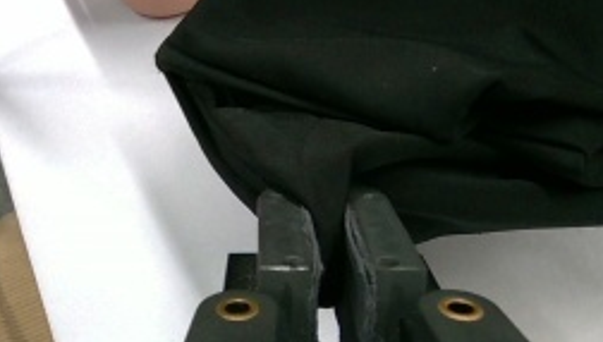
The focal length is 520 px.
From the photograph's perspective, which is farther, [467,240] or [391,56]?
[467,240]

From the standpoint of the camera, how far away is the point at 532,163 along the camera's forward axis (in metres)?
0.122

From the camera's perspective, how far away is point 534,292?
0.200 metres

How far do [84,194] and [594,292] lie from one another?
0.704 ft

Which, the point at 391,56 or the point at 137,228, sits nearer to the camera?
the point at 391,56

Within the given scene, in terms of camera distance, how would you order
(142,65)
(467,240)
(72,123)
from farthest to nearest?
(142,65) > (72,123) > (467,240)

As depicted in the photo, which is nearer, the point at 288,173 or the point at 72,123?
the point at 288,173

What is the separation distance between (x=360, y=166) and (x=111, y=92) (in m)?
0.199

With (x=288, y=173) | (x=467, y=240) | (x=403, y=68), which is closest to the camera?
(x=288, y=173)

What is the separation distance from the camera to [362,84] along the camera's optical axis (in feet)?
0.403

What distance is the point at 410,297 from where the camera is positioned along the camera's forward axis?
0.250 ft

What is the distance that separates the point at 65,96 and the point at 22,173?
1.98 inches

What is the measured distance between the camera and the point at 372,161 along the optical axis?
0.113 m

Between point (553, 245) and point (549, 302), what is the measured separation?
26mm

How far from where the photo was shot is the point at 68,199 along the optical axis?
0.230 meters

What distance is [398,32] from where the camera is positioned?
0.144 metres

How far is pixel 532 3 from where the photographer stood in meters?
0.136

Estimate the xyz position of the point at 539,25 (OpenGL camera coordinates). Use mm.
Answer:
(60, 37, -135)

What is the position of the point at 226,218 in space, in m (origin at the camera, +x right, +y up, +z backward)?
(-0.033, -0.021, -0.222)

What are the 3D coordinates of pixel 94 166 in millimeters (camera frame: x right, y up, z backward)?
(-98, 2, -241)

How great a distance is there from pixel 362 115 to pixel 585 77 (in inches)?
2.14

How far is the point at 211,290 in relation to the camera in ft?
0.665
